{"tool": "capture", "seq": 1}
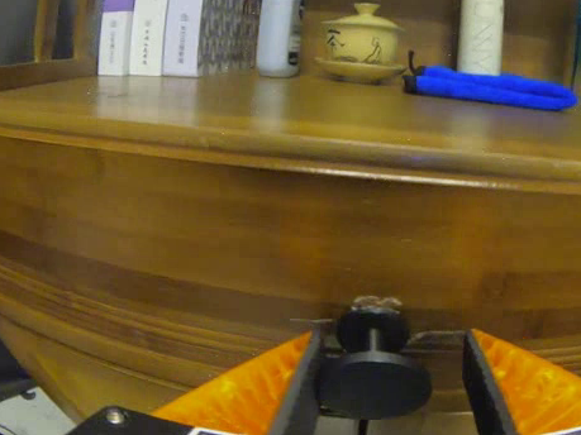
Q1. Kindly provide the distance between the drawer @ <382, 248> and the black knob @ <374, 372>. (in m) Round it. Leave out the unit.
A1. 0.05

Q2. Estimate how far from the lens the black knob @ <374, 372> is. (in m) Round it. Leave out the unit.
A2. 0.12

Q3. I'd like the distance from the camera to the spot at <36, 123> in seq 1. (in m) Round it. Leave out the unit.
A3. 0.16

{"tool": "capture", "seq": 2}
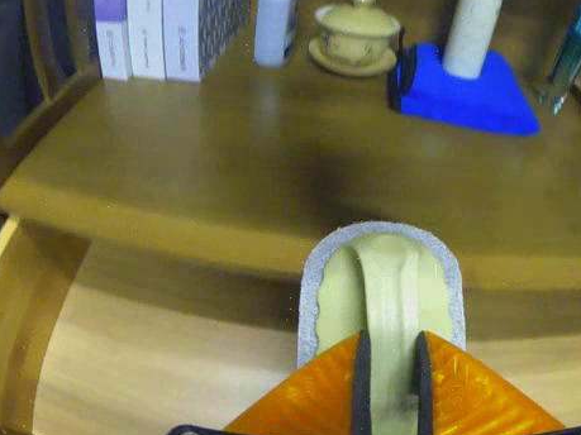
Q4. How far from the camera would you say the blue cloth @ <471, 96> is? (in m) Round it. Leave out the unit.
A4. 0.33

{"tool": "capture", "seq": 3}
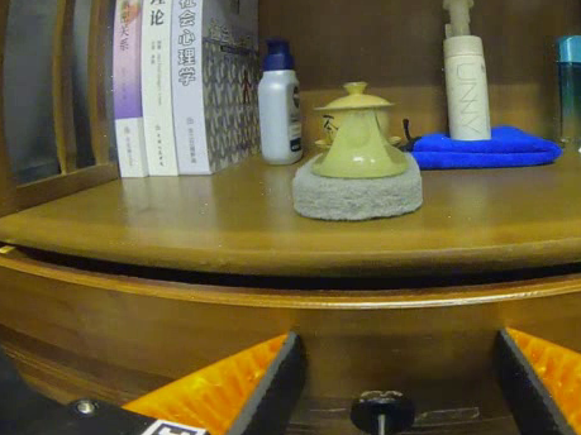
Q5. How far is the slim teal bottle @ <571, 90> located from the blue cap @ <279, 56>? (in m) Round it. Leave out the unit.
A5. 0.30

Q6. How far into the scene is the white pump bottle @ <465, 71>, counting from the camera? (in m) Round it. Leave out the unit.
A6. 0.35

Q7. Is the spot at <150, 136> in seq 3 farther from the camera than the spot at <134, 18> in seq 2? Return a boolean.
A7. true

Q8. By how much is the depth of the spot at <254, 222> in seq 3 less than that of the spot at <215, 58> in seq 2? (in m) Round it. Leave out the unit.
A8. 0.15

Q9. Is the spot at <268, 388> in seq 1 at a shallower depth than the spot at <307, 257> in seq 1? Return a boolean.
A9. true

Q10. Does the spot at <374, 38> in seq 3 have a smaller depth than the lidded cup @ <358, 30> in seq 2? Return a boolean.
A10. false

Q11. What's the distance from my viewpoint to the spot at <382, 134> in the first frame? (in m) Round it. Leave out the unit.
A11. 0.14

